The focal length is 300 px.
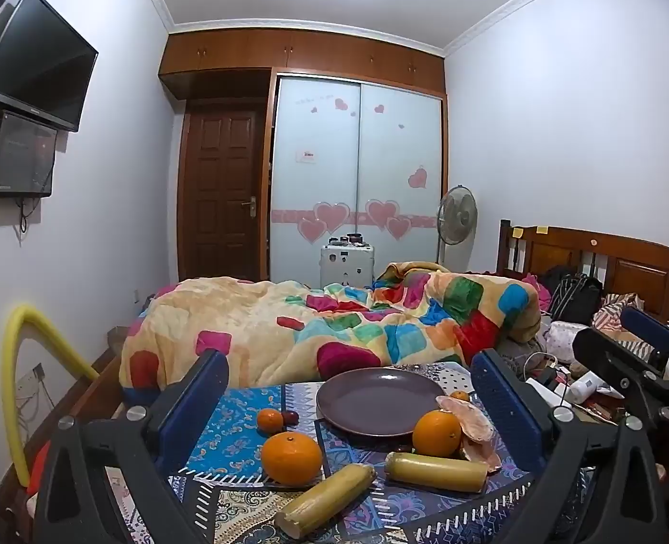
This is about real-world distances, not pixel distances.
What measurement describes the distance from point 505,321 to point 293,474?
2.339ft

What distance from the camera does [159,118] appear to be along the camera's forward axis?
79.42 inches

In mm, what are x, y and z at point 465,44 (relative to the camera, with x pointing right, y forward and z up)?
(1104, 1784, 1978)

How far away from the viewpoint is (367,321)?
2.868 ft

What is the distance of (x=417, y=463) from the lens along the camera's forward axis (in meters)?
0.253

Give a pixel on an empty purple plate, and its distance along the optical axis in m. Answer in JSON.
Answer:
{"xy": [377, 402], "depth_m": 0.421}

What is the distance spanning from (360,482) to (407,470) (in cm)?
5.1

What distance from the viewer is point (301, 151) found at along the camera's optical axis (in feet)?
7.060

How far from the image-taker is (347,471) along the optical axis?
246 mm

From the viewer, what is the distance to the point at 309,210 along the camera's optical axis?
7.363 ft

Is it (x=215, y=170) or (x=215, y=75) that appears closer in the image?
(x=215, y=75)

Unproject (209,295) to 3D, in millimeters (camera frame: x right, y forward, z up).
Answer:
(-394, 864, -74)

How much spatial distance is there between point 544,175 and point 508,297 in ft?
3.646

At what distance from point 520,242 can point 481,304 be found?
106.7 cm

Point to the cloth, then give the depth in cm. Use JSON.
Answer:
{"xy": [235, 418], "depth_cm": 37.0}

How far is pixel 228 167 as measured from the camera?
2.594m

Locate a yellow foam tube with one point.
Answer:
(9, 389)

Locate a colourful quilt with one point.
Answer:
(331, 323)

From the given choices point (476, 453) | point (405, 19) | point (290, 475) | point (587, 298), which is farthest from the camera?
point (405, 19)

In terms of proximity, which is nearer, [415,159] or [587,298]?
[587,298]

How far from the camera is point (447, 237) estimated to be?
1930mm
